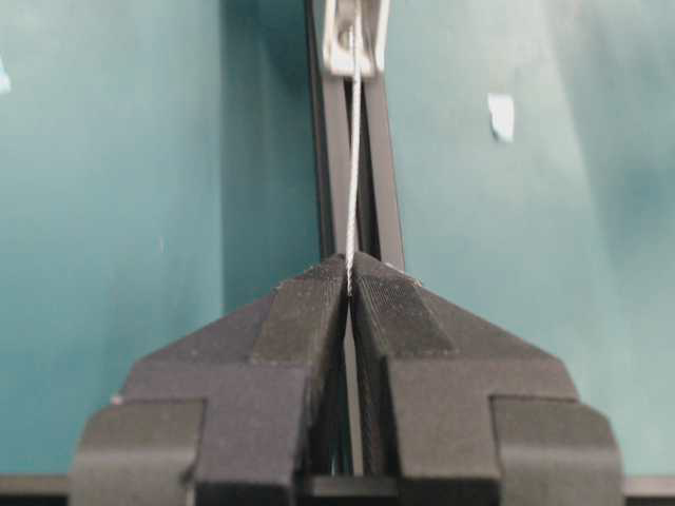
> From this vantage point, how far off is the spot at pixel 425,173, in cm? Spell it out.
Twenty-four centimetres
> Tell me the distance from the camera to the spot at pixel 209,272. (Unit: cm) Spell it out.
Twenty-one centimetres
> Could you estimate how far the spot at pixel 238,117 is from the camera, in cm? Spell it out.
Twenty-three centimetres
